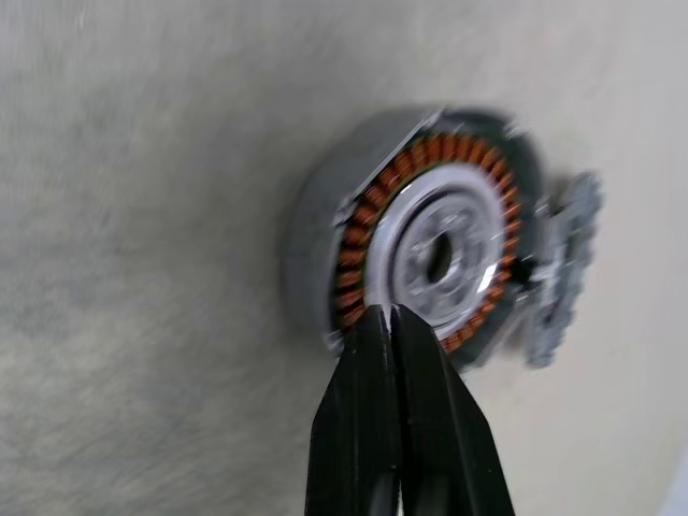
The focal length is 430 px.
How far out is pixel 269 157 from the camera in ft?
0.325

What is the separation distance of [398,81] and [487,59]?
1.70 inches

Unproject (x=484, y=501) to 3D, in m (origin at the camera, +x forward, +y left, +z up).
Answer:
(0.056, -0.020, -0.033)

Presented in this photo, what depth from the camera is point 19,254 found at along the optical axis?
76 millimetres

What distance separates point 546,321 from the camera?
179 mm

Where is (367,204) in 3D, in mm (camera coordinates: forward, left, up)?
(97, -6, 12)

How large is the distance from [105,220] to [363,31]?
0.077 meters

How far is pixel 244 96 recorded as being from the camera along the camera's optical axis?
9.2 cm

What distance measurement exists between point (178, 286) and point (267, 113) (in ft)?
0.144

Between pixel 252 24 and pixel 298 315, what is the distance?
0.232 ft

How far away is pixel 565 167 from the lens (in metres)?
0.180

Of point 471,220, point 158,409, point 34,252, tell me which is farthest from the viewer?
point 471,220

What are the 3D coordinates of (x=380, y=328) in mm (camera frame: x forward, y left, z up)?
(84, -8, -14)

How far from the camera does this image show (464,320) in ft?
0.438

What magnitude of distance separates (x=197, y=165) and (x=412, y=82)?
0.230ft

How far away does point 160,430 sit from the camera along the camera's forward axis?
101 mm

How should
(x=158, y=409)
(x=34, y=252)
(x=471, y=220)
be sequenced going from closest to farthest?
(x=34, y=252) < (x=158, y=409) < (x=471, y=220)

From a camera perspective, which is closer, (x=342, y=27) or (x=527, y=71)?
(x=342, y=27)

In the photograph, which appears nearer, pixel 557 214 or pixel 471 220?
pixel 471 220

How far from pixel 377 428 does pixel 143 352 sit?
5.8 cm

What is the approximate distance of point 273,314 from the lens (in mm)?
111

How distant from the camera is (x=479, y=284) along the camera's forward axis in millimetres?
132

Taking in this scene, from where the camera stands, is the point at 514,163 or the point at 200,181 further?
the point at 514,163
